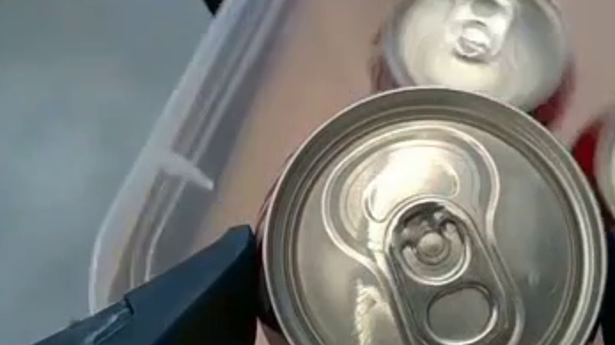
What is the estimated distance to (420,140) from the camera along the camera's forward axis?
100 mm

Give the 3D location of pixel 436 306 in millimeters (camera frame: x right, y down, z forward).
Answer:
(21, 22, 91)

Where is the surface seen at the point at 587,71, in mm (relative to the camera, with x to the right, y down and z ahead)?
(151, -55, 297)

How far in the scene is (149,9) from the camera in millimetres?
1394

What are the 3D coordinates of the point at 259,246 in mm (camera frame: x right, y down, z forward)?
(-8, 13, 99)

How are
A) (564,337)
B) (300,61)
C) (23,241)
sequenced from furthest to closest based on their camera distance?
(23,241) > (300,61) > (564,337)

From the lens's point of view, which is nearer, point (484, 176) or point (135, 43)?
point (484, 176)

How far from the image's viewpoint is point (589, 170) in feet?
0.513

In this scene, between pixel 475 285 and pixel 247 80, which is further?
pixel 247 80

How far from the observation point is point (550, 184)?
0.312 ft

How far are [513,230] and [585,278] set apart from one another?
0.044ft

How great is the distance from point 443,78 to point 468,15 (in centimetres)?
2.4

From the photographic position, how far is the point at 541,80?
16.5 centimetres

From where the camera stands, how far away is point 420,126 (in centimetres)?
10.1

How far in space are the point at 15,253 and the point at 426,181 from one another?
129.8cm

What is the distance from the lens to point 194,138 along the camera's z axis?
0.158 m

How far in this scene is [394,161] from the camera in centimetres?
9.9

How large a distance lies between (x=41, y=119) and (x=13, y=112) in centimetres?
7.7

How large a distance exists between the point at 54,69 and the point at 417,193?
1.439 meters

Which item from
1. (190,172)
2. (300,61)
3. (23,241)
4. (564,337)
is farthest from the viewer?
(23,241)

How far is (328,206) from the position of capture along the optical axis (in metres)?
0.098

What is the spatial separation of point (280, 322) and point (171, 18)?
54.26 inches

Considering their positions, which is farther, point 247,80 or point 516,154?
point 247,80
